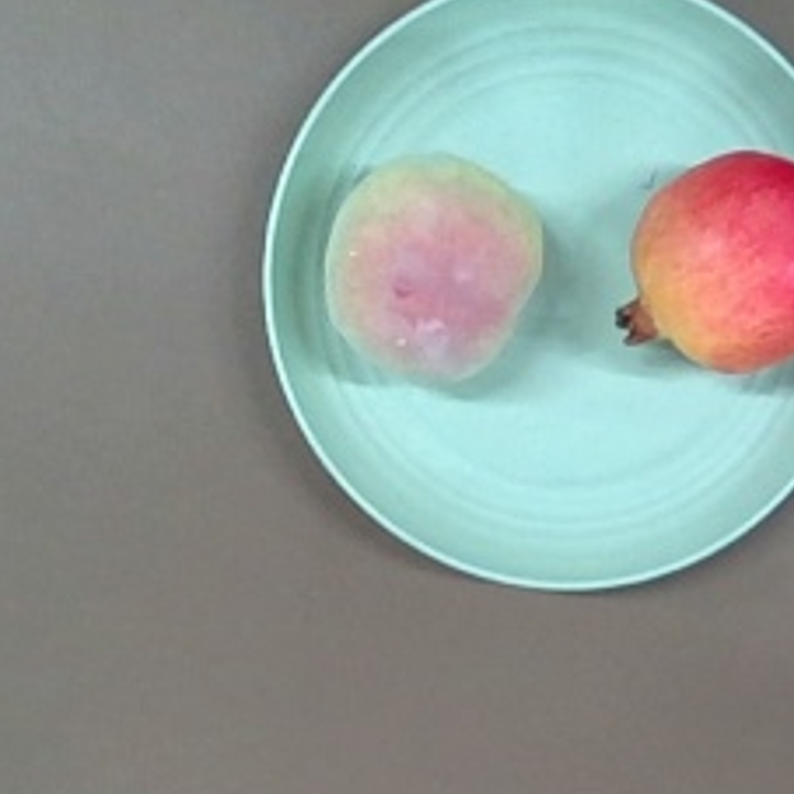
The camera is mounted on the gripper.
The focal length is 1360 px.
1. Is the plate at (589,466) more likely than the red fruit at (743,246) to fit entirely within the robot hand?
no
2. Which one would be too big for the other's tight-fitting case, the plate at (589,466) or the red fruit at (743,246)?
the plate
